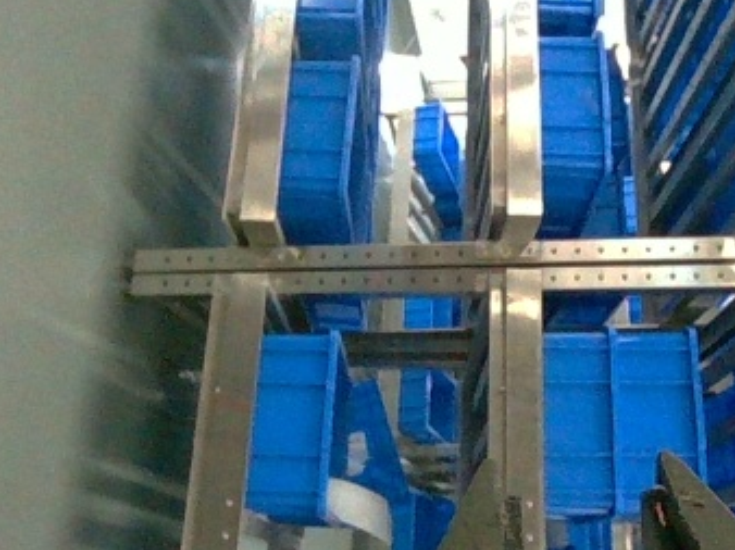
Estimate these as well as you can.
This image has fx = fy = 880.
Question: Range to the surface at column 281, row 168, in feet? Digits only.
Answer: 6.1

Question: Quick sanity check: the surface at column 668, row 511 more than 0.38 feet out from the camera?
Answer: no

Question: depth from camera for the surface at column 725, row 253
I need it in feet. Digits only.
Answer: 5.5

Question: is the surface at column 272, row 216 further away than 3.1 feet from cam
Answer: yes

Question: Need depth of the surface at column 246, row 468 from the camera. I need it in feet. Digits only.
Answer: 5.5

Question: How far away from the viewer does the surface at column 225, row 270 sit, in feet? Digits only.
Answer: 6.2

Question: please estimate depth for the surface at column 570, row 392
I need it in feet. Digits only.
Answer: 5.4

